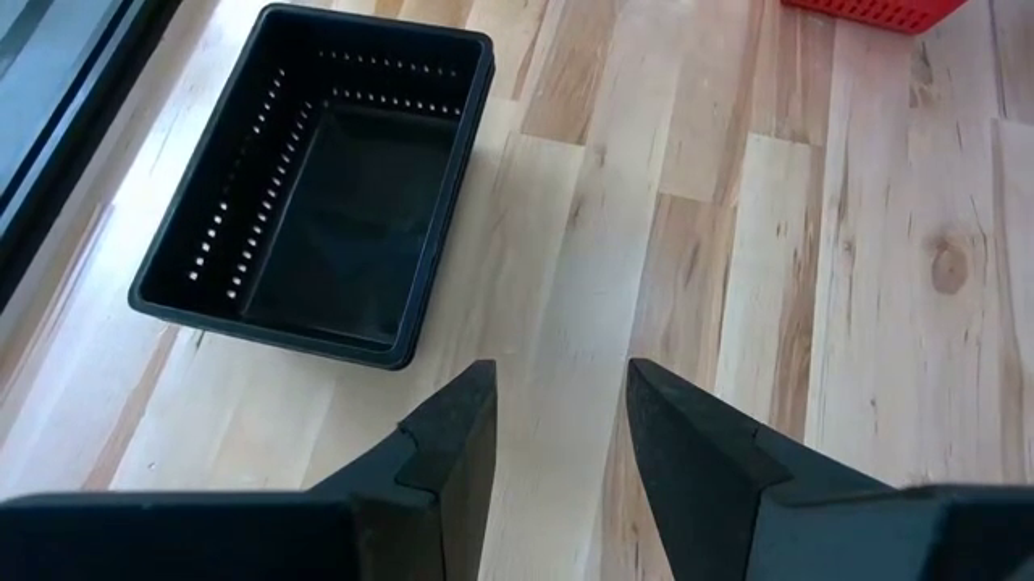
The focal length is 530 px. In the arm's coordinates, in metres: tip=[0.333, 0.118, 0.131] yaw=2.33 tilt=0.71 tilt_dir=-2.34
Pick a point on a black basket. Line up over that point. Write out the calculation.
Black basket: pixel (296, 249)
Where the gripper would land: (554, 445)
Offset right in the image ≈ -0.133 m
Offset up in the image ≈ 0.098 m
Image right, in the arm's axes = (cos(yaw), sin(yaw)) = (cos(2.33), sin(2.33)) = (-0.688, 0.725)
Image up, in the arm's axes = (-sin(yaw), cos(yaw)) = (-0.725, -0.688)
Move = offset right · image right + offset up · image up = -0.133 · (-0.688, 0.725) + 0.098 · (-0.725, -0.688) = (0.020, -0.164) m
Goal = tip + move = (0.333, 0.118) + (0.020, -0.164) = (0.353, -0.046) m
Length of the move = √(0.020² + (-0.164)²) = 0.165 m
Lined up to begin with (within 0.02 m)? 0.165 ≥ 0.02, so no
